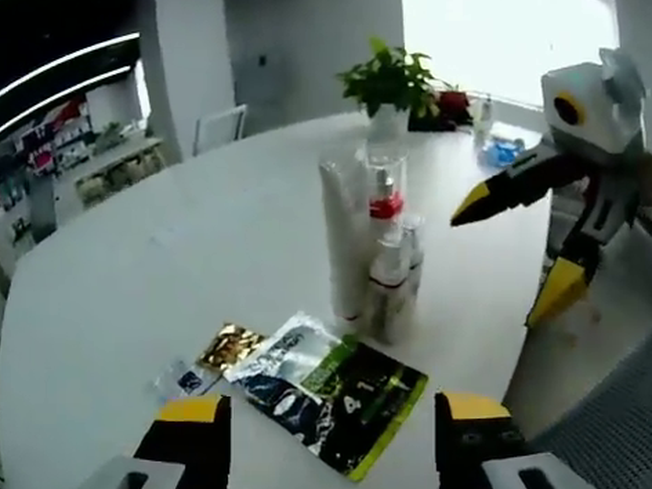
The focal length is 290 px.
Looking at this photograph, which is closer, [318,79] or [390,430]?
[390,430]

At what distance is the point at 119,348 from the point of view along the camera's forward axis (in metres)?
0.285

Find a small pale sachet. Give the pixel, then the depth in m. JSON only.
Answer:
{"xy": [181, 377], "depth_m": 0.253}

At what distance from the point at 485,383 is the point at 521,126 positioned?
7.266ft

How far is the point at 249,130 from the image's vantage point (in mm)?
3169

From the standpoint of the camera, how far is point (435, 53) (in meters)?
1.868

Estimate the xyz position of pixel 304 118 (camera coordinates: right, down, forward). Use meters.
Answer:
(-0.211, -1.286, 2.774)

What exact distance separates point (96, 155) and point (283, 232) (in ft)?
13.369

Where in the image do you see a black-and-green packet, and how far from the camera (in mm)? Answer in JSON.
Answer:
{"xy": [329, 395], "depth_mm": 231}

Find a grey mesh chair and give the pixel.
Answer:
[640,416]

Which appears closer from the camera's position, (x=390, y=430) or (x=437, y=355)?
(x=390, y=430)

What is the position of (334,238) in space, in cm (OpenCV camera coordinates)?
(0.7, -0.5, 22.0)

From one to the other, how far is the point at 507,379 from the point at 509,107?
2211mm

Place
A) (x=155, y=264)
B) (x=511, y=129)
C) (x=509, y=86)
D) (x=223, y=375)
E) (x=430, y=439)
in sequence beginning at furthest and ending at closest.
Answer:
(x=509, y=86), (x=511, y=129), (x=155, y=264), (x=223, y=375), (x=430, y=439)

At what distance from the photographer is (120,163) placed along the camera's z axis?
2995mm

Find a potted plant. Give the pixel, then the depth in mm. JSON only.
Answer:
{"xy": [391, 78], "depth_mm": 883}

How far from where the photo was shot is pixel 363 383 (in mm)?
238

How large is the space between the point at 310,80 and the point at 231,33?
120.8 cm

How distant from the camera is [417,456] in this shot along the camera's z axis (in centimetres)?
17.6

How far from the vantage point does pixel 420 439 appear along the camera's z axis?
0.188 m

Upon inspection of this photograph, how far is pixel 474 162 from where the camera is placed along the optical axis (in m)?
0.759

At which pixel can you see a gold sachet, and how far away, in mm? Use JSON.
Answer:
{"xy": [228, 344], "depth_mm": 290}
